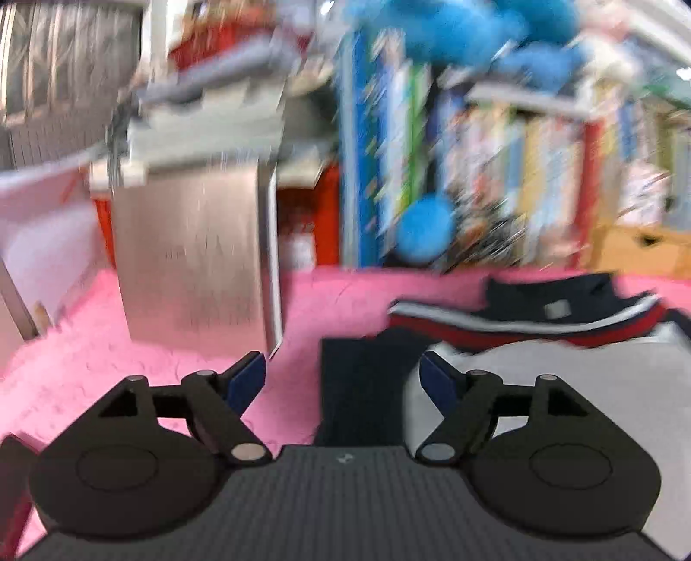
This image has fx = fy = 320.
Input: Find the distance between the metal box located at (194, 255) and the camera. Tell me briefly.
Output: Roughly 9.5 inches from the viewpoint.
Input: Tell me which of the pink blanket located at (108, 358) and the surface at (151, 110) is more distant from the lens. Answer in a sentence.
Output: That would be the surface at (151, 110).
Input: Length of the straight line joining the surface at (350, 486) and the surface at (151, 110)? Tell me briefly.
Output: Close to 16.8 inches.
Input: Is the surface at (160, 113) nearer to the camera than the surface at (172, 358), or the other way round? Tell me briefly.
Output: Going with the surface at (172, 358).
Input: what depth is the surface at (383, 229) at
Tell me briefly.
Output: About 15.0 inches.
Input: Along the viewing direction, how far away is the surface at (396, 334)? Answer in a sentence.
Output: I'd say 9.0 inches.
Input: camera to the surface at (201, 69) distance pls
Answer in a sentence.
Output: It's roughly 10.4 inches from the lens.
